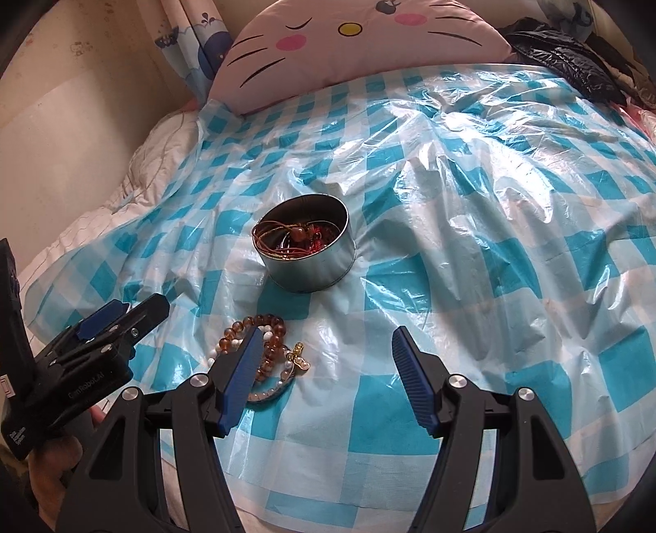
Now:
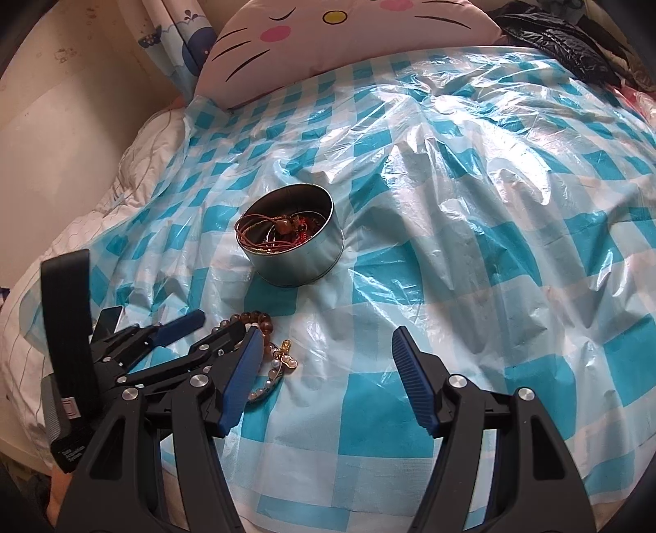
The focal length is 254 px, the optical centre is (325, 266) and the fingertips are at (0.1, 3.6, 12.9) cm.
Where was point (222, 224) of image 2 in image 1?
[236, 228]
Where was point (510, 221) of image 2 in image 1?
[514, 237]
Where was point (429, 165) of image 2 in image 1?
[440, 181]
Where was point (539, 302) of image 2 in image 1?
[538, 313]
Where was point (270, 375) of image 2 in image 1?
[282, 376]
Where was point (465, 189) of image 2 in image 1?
[473, 206]
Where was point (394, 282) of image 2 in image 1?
[404, 291]
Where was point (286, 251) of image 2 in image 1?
[302, 258]
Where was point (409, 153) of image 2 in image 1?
[421, 170]
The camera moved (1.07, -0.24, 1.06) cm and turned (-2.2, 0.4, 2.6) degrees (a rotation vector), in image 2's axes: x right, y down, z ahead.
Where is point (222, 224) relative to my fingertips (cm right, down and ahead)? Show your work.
Match in image 1: (236, 228)
Lens distortion: too large to triangulate
Depth ≈ 31.0 cm
Right of the camera ≈ -13.6 cm
Down from the camera ≈ -5.6 cm
From the fingertips = (right, down, depth) - fingertips = (-13.6, -5.6, 31.0) - (0.1, 3.6, 12.9) = (-13.7, -9.2, 18.1) cm
Between the fingers? no
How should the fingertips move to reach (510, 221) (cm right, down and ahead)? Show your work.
Match in image 1: (514, 237)
Lens distortion: too large to triangulate
Depth ≈ 16.0 cm
Right of the camera ≈ 14.7 cm
Down from the camera ≈ -3.6 cm
From the fingertips = (right, down, depth) - fingertips = (14.7, -3.6, 16.0) - (0.1, 3.6, 12.9) = (14.6, -7.2, 3.1) cm
Between the fingers? no
